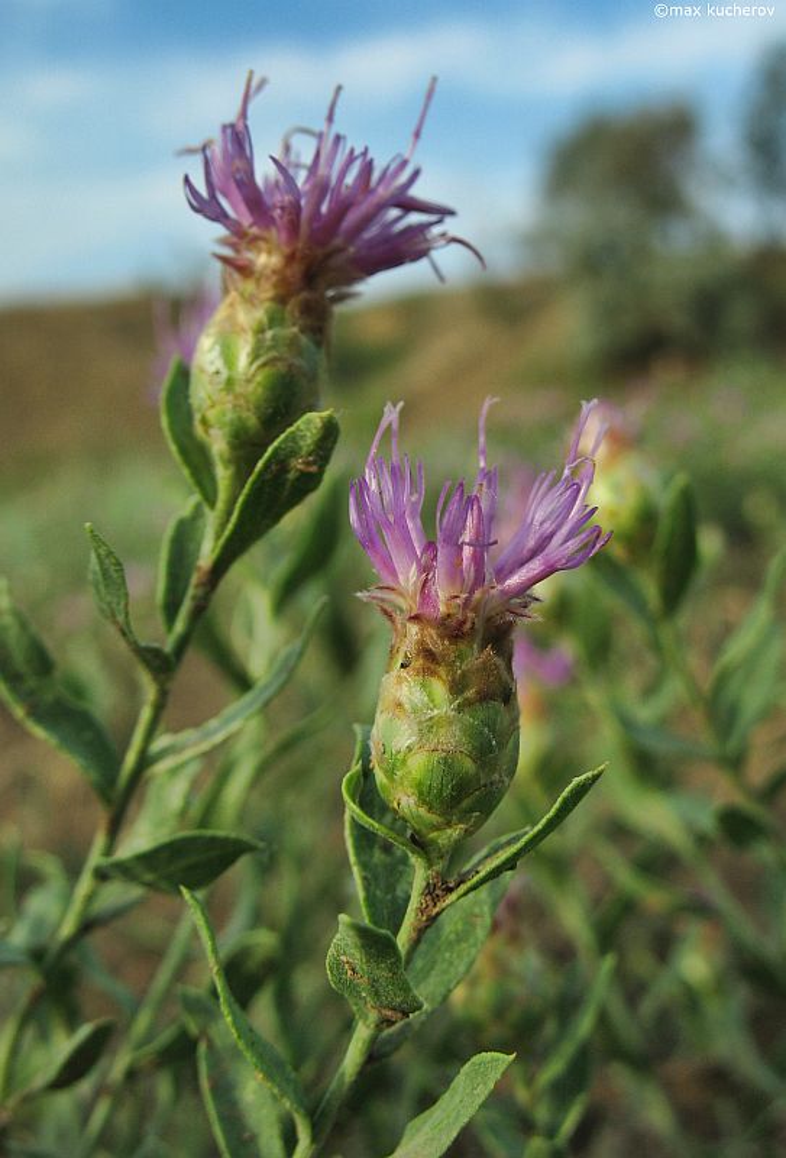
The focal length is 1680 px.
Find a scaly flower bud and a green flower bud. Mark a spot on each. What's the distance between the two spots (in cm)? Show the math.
Scaly flower bud: at (459, 626), depth: about 8.9 cm
Green flower bud: at (446, 727), depth: about 8.7 cm
Offset across the image: about 0.5 cm
Depth offset = 8.9 - 8.7 = 0.2 cm
Distance = sqrt(offset across the image^2 + depth offset^2) = sqrt(0.5^2 + 0.2^2) = 0.5 cm
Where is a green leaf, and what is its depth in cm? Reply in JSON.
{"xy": [249, 1034], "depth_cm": 9.0}
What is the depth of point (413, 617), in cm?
9.0
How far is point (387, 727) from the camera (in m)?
0.09
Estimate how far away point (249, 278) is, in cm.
10.5
